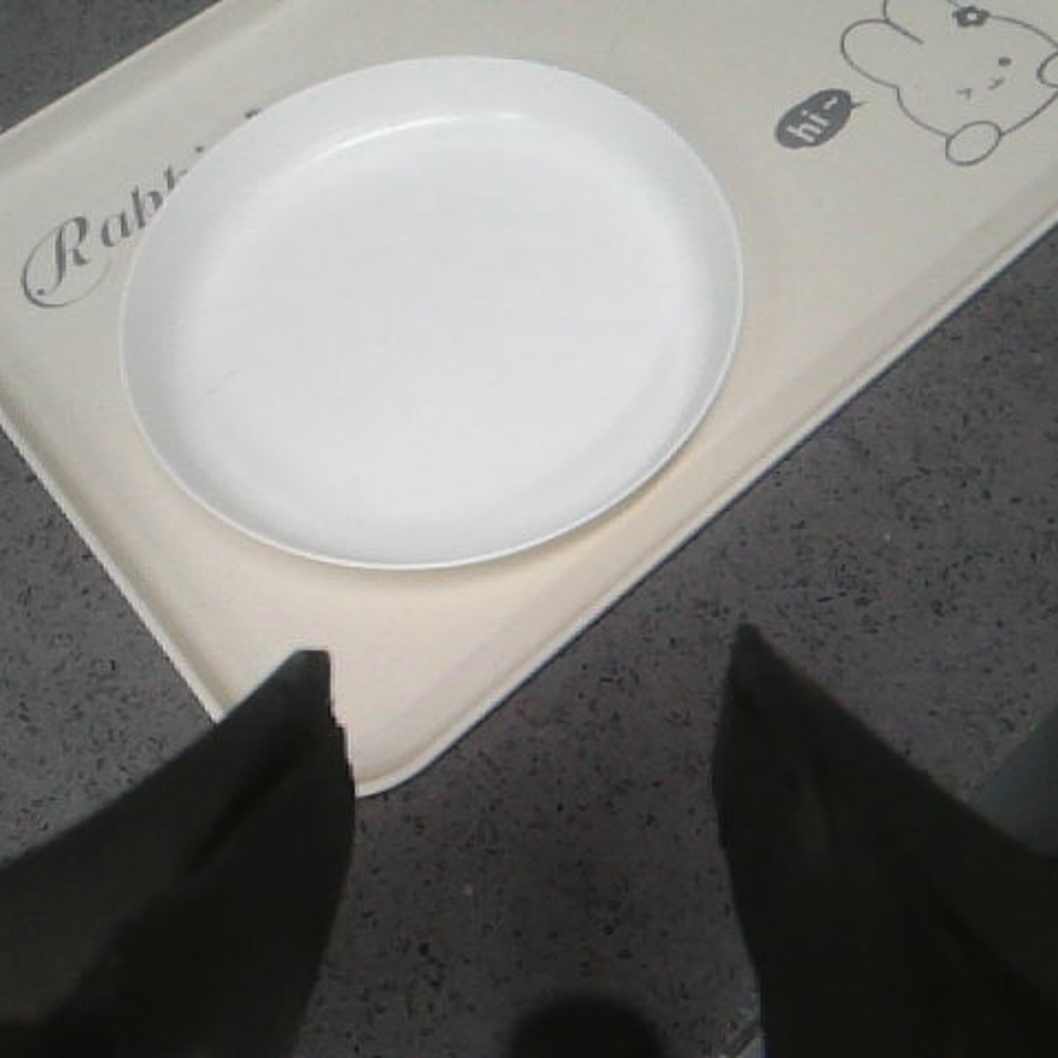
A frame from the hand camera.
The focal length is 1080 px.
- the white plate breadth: 7.2 inches
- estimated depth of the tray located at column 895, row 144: 13.9 inches
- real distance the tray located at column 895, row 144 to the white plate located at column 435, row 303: 6.2 inches
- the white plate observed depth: 13.3 inches
